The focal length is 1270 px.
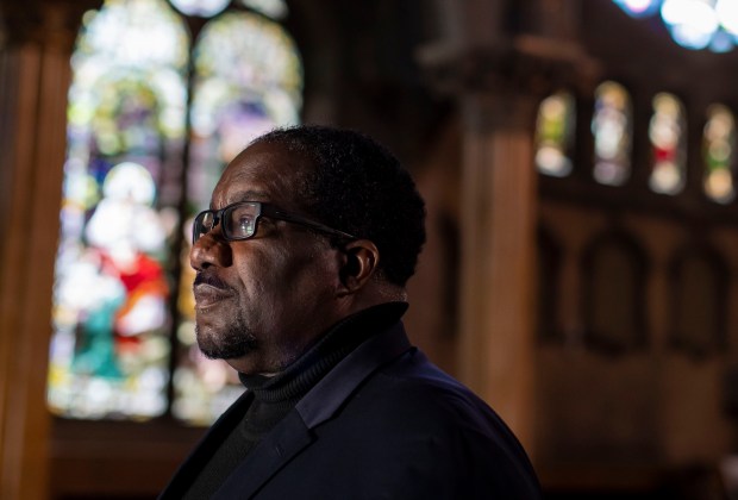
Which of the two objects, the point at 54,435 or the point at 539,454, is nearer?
the point at 54,435

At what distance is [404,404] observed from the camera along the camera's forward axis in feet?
4.36

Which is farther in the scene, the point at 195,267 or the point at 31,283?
the point at 31,283

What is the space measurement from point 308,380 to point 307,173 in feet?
0.81

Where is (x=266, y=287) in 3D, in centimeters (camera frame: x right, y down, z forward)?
(-12, 4, 151)

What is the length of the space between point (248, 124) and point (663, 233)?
168 inches

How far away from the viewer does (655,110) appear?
12188mm

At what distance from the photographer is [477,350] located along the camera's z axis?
25.3 feet

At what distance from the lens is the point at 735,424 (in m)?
12.2

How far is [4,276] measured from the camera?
252 inches

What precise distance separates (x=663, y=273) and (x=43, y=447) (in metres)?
7.22

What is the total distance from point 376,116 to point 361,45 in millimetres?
581

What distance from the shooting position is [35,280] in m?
6.41

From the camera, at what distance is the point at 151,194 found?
9773 millimetres

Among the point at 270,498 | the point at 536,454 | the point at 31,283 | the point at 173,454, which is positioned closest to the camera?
the point at 270,498

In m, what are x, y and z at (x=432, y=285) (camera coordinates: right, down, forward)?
(0.52, 0.29, 10.38)

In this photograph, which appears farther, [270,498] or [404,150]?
[404,150]

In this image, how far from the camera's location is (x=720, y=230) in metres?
12.3

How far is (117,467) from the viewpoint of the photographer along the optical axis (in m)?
8.88

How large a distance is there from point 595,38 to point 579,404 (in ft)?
11.1

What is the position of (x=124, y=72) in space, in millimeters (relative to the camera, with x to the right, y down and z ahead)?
(-1870, -1360, 9734)

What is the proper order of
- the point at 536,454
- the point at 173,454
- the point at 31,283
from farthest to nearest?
the point at 536,454 > the point at 173,454 > the point at 31,283

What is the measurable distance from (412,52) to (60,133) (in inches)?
166
